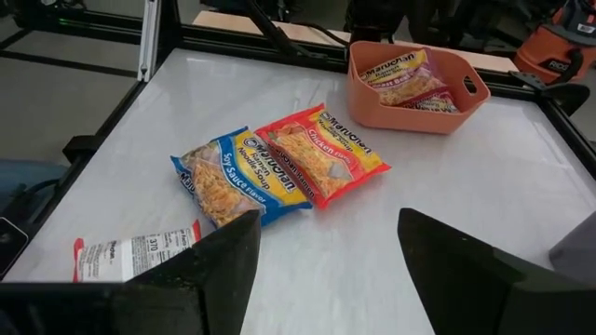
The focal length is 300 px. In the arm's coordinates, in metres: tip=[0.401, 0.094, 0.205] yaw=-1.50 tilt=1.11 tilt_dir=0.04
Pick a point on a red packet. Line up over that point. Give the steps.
Red packet: pixel (320, 153)
Going straight down, the gripper lands: below the image
Gap right in the image ≈ 0.027 m
Gap up in the image ≈ 0.212 m
Image right, in the arm's axes = (cos(yaw), sin(yaw)) = (cos(-1.50), sin(-1.50)) = (0.071, -0.997)
Image up, in the arm's axes = (-sin(yaw), cos(yaw)) = (0.997, 0.071)
Move = gap right · image right + gap up · image up = 0.027 · (0.071, -0.997) + 0.212 · (0.997, 0.071) = (0.213, -0.012) m
Target = tip + move = (0.401, 0.094) + (0.213, -0.012) = (0.614, 0.082) m
Distance to move = √(0.213² + (-0.012)²) = 0.213 m
Already lined up (within 0.02 m)? 0.213 ≥ 0.02, so no
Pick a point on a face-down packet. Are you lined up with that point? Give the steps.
Face-down packet: pixel (130, 253)
Going straight down, the gripper lands: below the image
Gap right in the image ≈ -0.145 m
Gap up in the image ≈ 0.061 m
Image right, in the arm's axes = (cos(yaw), sin(yaw)) = (cos(-1.50), sin(-1.50)) = (0.071, -0.997)
Image up, in the arm's axes = (-sin(yaw), cos(yaw)) = (0.997, 0.071)
Move = gap right · image right + gap up · image up = -0.145 · (0.071, -0.997) + 0.061 · (0.997, 0.071) = (0.051, 0.149) m
Target = tip + move = (0.401, 0.094) + (0.051, 0.149) = (0.452, 0.243) m
Distance to move = √(0.051² + 0.149²) = 0.157 m
Lined up (within 0.02 m)? 0.157 ≥ 0.02, so no
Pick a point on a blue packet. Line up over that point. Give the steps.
Blue packet: pixel (233, 177)
Going straight down, the gripper lands: below the image
Gap right in the image ≈ -0.073 m
Gap up in the image ≈ 0.162 m
Image right, in the arm's axes = (cos(yaw), sin(yaw)) = (cos(-1.50), sin(-1.50)) = (0.071, -0.997)
Image up, in the arm's axes = (-sin(yaw), cos(yaw)) = (0.997, 0.071)
Move = gap right · image right + gap up · image up = -0.073 · (0.071, -0.997) + 0.162 · (0.997, 0.071) = (0.156, 0.084) m
Target = tip + move = (0.401, 0.094) + (0.156, 0.084) = (0.557, 0.178) m
Distance to move = √(0.156² + 0.084²) = 0.177 m
Already lined up (within 0.02 m)? 0.177 ≥ 0.02, so no
